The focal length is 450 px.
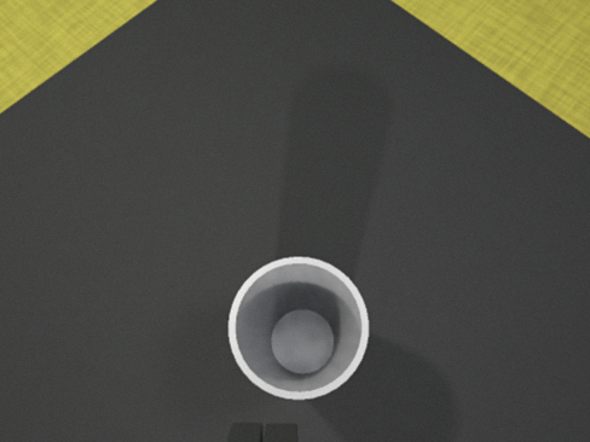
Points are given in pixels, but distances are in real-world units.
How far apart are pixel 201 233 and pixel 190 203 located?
2.6 centimetres

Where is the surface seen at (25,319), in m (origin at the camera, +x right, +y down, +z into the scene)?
(-0.186, 0.068, 0.308)

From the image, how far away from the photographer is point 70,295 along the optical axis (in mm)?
312

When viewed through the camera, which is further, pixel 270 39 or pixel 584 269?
pixel 270 39

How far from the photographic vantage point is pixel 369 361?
28.9cm

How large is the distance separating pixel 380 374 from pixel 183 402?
128 millimetres

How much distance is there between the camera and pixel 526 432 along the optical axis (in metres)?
0.27

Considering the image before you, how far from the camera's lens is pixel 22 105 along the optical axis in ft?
1.21

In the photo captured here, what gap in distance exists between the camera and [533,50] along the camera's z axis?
1.208 feet

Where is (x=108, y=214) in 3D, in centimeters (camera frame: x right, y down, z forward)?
(-13.9, -0.5, 33.3)

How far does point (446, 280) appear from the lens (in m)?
0.30

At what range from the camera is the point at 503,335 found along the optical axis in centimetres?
29.1

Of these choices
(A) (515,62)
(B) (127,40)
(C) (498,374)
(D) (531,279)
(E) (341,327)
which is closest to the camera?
(E) (341,327)

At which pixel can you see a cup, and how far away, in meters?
[299, 327], 0.294 meters

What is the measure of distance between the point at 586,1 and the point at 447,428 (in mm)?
366

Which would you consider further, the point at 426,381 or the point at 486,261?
the point at 486,261

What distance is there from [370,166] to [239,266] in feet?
0.40

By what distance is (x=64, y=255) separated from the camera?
0.32 m
